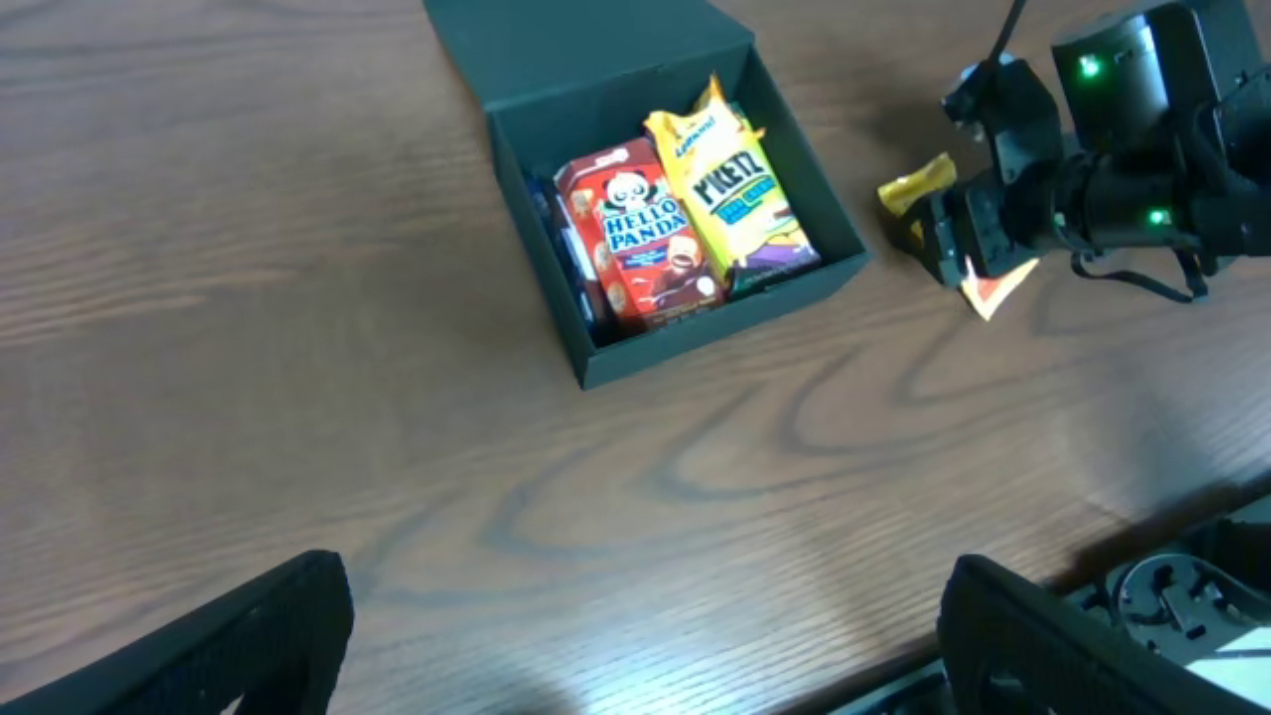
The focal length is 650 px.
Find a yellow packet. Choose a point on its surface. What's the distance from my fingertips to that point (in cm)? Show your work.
Where the fingertips would meet: at (634, 586), depth ≈ 9.5 cm
Yellow packet: at (721, 177), depth ≈ 46.9 cm
Ahead = object depth - fingertip depth = 46.9 - 9.5 = 37.4 cm
Right of the fingertips ≈ 6.0 cm
Down from the fingertips ≈ -16.5 cm
Distance = √(ahead² + right² + down²) = √(37.4² + 6.0² + (-16.5)²) = 41.3 cm
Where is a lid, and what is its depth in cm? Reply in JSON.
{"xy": [545, 46], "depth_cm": 45.2}
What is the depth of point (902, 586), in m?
0.436
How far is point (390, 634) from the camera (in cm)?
39.2
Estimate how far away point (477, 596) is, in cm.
40.4
